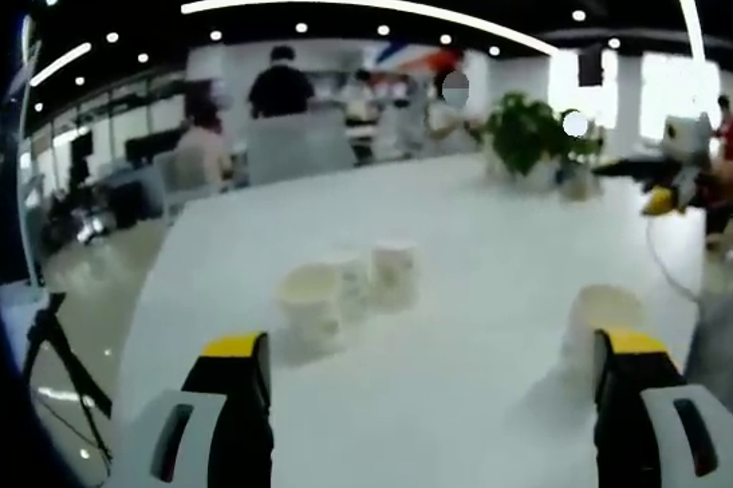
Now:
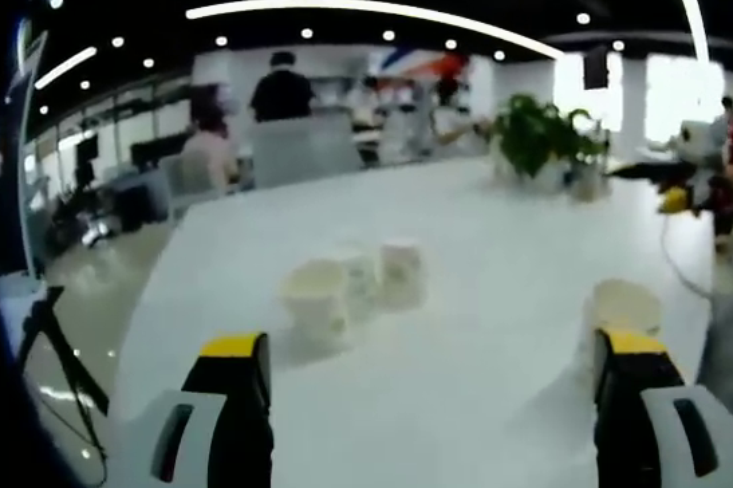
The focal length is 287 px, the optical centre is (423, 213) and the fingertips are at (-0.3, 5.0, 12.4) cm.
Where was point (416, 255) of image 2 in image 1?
[408, 258]
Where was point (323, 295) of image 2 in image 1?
[317, 300]
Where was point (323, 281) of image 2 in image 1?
[317, 285]
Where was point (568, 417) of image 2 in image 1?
[560, 416]
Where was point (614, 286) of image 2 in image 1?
[600, 290]
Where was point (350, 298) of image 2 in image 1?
[343, 300]
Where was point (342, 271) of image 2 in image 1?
[335, 275]
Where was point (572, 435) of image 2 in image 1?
[561, 433]
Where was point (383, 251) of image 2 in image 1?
[376, 254]
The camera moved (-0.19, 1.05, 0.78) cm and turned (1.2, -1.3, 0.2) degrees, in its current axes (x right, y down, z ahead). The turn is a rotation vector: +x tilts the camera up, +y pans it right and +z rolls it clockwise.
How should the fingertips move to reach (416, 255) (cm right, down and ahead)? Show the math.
Match in image 1: (408, 258)
Lens distortion: small
Corrected for the turn = (408, 258) rotated by (-1.2, 1.3, -0.2) degrees = (415, 264)
Shift in y = 264 − 255 = 9 px, too small to triangulate
Estimated depth ≈ 33.4 cm
Right of the camera = (x − centre x) × depth ÷ focal length = (416 − 423) × 33.4 ÷ 287 = -0.8 cm
Down from the camera = (y − centre y) × depth ÷ focal length = (255 − 213) × 33.4 ÷ 287 = 4.9 cm
From the fingertips = (right, down, depth) − fingertips = (-0.8, 4.9, 33.4) − (-0.3, 5.0, 12.4) = (-0.5, -0.1, 21.0) cm
Between the fingers? no
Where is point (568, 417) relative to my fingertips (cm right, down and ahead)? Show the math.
Match in image 1: (560, 416)
Lens distortion: too large to triangulate
Estimated depth ≈ 17.6 cm
Right of the camera ≈ 12.5 cm
Down from the camera ≈ 17.7 cm
From the fingertips = (right, down, depth) − fingertips = (12.5, 17.7, 17.6) − (-0.3, 5.0, 12.4) = (12.8, 12.7, 5.2) cm
Between the fingers? no
